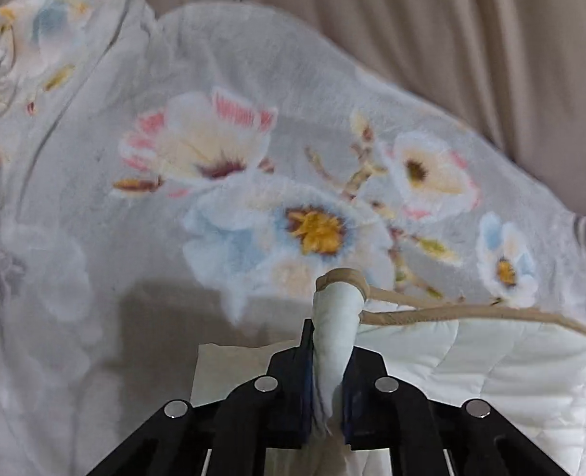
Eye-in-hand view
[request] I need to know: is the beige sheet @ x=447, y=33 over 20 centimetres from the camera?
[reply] Yes
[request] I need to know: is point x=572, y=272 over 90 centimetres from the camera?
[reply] No
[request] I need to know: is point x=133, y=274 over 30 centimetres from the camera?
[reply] No
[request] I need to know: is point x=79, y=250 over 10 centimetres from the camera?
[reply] Yes
